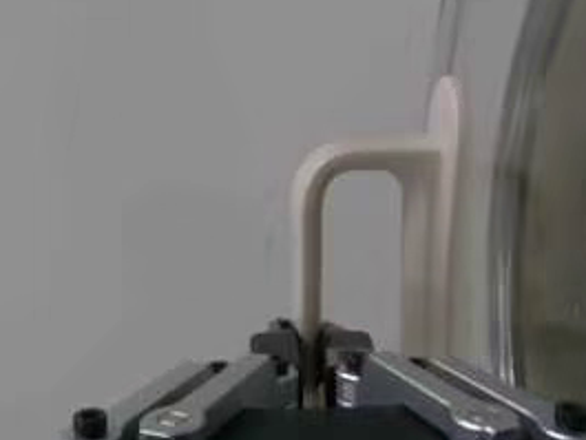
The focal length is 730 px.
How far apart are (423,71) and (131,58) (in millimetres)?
208

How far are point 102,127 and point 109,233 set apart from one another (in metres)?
0.076

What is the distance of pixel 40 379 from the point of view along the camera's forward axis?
530mm

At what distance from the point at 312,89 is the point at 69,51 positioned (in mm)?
175

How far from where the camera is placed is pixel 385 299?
0.538 m

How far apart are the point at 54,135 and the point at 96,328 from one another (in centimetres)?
14.1

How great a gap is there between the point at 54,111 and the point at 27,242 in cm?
9.5

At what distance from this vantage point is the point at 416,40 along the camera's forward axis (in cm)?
51.4

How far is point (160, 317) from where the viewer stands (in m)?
0.529

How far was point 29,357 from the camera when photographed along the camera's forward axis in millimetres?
528

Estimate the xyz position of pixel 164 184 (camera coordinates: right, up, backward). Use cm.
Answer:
(-9.2, 2.6, -51.8)

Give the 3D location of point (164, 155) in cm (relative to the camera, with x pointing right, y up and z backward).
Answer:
(-9.2, 4.6, -51.5)

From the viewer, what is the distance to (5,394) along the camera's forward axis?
53.0 centimetres

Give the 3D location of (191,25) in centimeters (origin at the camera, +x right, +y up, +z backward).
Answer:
(-7.2, 13.8, -50.5)

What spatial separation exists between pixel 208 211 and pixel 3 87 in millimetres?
171

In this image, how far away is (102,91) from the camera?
50.7 cm

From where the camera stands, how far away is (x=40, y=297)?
20.59 inches

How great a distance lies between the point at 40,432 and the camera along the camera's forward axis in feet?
1.753
